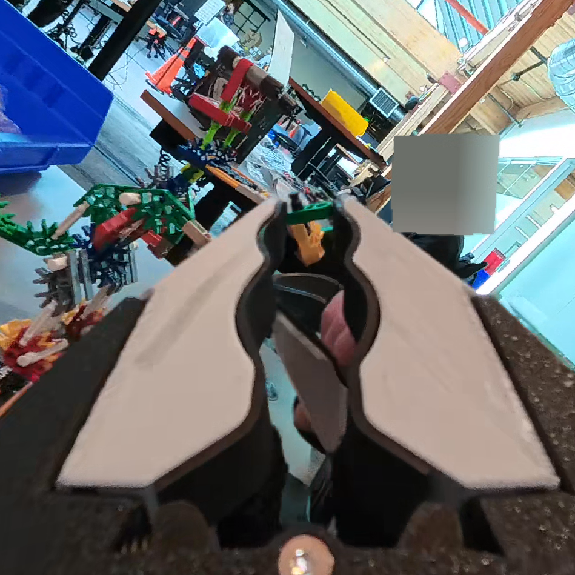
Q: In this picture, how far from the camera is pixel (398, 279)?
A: The camera is 0.098 m from pixel (398, 279).
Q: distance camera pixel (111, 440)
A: I'd say 0.072 m.
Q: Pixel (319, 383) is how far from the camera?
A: It's about 0.163 m away.
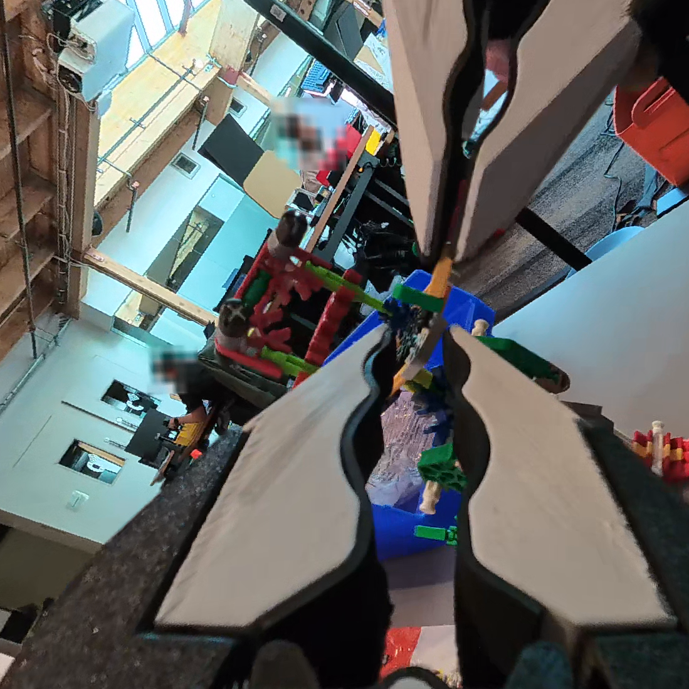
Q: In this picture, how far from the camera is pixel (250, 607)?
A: The camera is 0.065 m from pixel (250, 607).
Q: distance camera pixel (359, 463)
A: I'd say 0.097 m.
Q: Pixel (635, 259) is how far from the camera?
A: It's about 0.333 m away.
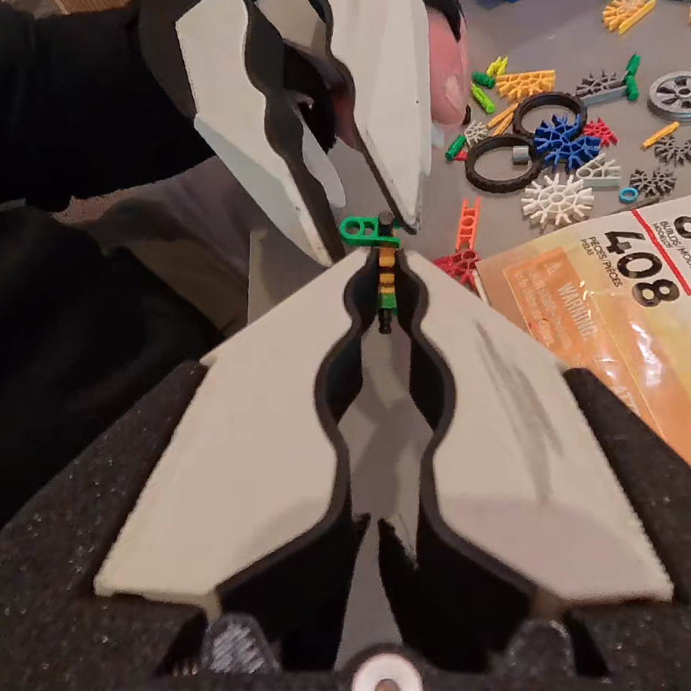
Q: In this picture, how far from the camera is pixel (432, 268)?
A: The camera is 0.122 m from pixel (432, 268).
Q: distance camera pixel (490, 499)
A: I'd say 0.073 m.
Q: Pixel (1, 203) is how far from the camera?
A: It's about 0.393 m away.
